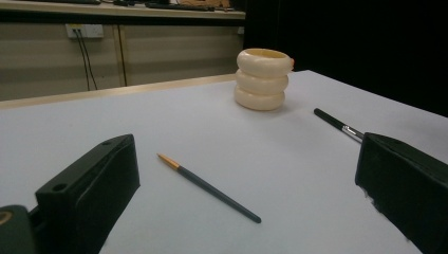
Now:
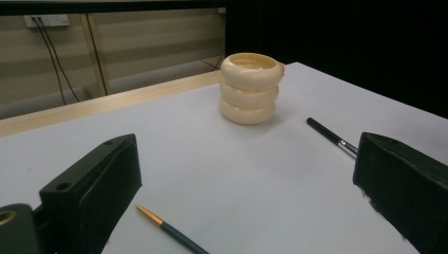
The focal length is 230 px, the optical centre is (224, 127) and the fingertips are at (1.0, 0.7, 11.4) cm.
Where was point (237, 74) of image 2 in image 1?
[251, 62]
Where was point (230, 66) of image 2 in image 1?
[246, 56]
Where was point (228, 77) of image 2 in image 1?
[244, 66]
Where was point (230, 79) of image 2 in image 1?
[246, 67]
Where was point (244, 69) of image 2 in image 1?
[258, 58]
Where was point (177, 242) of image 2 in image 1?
[191, 182]
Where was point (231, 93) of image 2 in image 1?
[246, 80]
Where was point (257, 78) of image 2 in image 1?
[269, 66]
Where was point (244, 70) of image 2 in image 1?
[258, 58]
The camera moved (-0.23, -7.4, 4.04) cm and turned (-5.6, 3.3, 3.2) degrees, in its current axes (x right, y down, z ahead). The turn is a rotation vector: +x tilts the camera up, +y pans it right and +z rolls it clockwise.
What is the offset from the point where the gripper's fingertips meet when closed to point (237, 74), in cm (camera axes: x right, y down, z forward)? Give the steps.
Same point in image 1: (251, 62)
Lens distortion: small
Without the rotation = (251, 62) rotated by (5.6, -3.3, -3.2) degrees = (234, 36)
Disparity in y = 36 - 74 = -38 px
Pixels from centre = 36 - 127 = -91 px
Depth = (focal length · move down - pixels from centre · move ahead) / disparity = (230 · (-7.4) - (-91) · 4.04) / (-38) = (-1702 - (-367.64)) / (-38) = -1334.36 / (-38) = 35.1 cm
Right of the camera = (x - centre x) · depth / focal length = (237 - 224) · 35.1 / 230 = 2.0 cm
Down from the camera = (y - centre y) · depth / focal length = (74 - 127) · 35.1 / 230 = -8.1 cm
From the fingertips = (right, down, depth) - fingertips = (2.0, -8.1, 35.1) - (1.0, 0.7, 11.4) = (1.0, -8.8, 23.7) cm
Would closing now pinch that exact spot? no
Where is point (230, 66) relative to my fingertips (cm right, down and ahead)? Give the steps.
Same point in image 1: (246, 56)
Lens distortion: small
Without the rotation = (246, 56) rotated by (5.6, -3.3, -3.2) degrees = (228, 30)
Disparity in y = 30 - 66 = -36 px
Pixels from centre = 30 - 127 = -97 px
Depth = (focal length · move down - pixels from centre · move ahead) / disparity = (230 · (-7.4) - (-97) · 4.04) / (-36) = (-1702 - (-391.88)) / (-36) = -1310.12 / (-36) = 36.4 cm
Right of the camera ≈ 1.1 cm
Down from the camera ≈ -9.7 cm
From the fingertips = (right, down, depth) - fingertips = (1.1, -9.7, 36.4) - (1.0, 0.7, 11.4) = (0.1, -10.4, 25.0) cm
Would closing now pinch that exact spot? no
